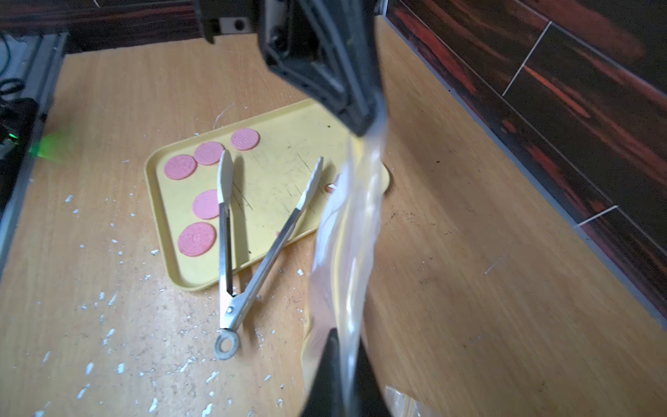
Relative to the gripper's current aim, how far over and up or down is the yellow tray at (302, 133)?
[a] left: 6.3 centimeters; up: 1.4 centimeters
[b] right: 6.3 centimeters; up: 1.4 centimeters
[a] left: 6.3 centimeters; up: 1.4 centimeters
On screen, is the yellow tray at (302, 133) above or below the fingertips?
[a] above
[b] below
[a] above
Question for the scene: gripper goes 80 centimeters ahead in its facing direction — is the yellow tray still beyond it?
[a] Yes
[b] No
[b] No
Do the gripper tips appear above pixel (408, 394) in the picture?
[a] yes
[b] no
[a] yes
